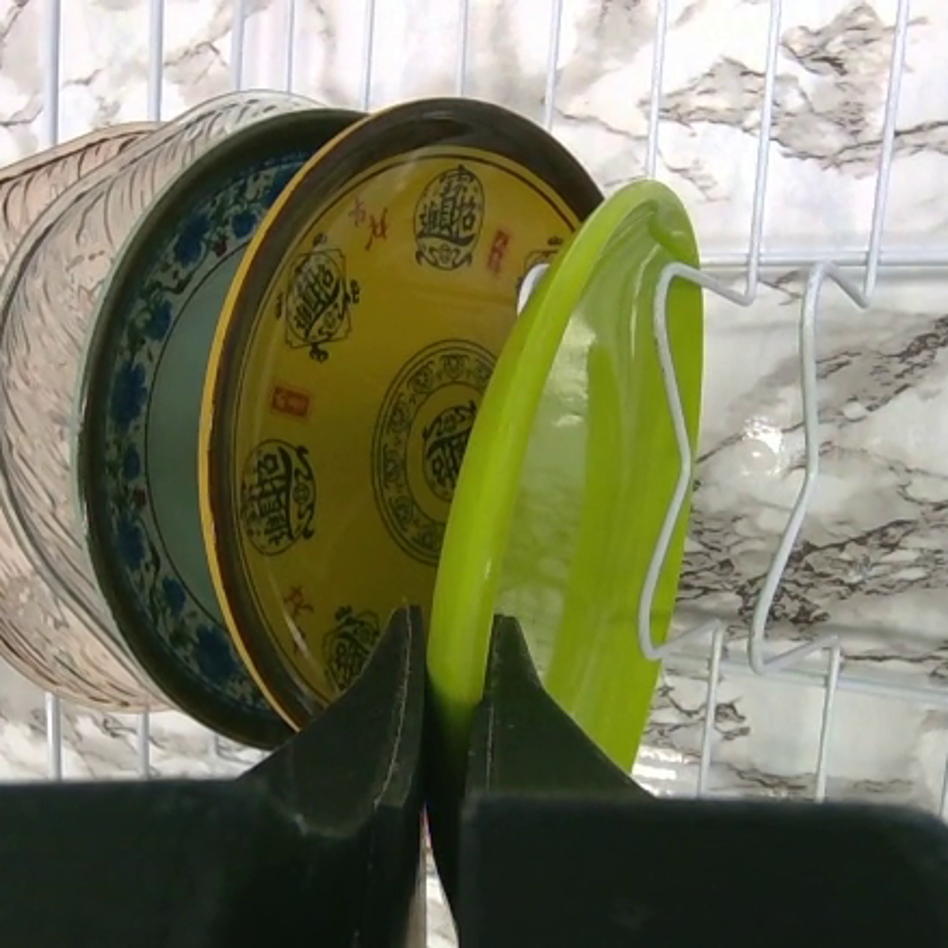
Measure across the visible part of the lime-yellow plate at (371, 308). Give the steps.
Physical size: about 12.1 cm
Edge pixels: (242, 652), (475, 103)
Apparent size = sqrt((475 - 242)^2 + (652 - 103)^2) = 596 px
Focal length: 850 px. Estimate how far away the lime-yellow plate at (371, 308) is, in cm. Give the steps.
Distance = focal length * physical size / apparent size = 850 * 12.1 / 596 = 17.3 cm
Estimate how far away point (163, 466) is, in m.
0.165
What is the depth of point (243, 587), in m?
0.155
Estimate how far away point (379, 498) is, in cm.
18.9
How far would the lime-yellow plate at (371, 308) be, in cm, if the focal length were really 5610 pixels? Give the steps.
Distance = focal length * physical size / apparent size = 5610 * 12.1 / 596 = 113.9 cm
